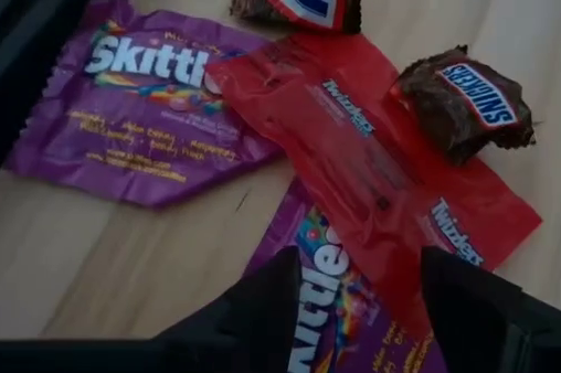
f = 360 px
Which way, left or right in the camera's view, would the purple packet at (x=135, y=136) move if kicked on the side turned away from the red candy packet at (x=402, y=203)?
right

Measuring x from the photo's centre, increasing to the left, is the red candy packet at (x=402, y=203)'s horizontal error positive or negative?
negative

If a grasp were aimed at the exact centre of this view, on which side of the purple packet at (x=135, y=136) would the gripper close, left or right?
right

